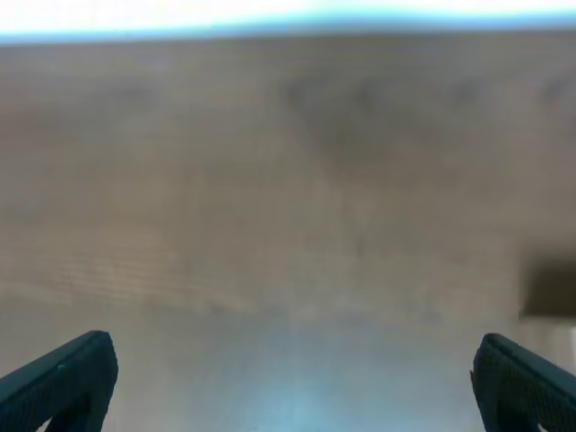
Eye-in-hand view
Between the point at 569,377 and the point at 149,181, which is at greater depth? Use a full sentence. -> Comparing the point at 149,181 and the point at 569,377, the more distant object is the point at 149,181.
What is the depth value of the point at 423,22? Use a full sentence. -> The point at 423,22 sits 49.2 centimetres from the camera.
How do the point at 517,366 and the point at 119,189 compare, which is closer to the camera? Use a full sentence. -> Weighing the point at 517,366 against the point at 119,189 for camera distance, the nearer is the point at 517,366.
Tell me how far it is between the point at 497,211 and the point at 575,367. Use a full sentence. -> From the point at 497,211 to the point at 575,367 it is 17.1 centimetres.
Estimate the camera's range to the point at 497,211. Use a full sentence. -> The camera is separated from the point at 497,211 by 43.0 centimetres.
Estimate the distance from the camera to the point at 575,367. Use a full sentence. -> From the lens, the point at 575,367 is about 38.0 centimetres away.
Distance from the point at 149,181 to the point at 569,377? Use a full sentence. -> The direct distance between the point at 569,377 and the point at 149,181 works out to 48.5 centimetres.
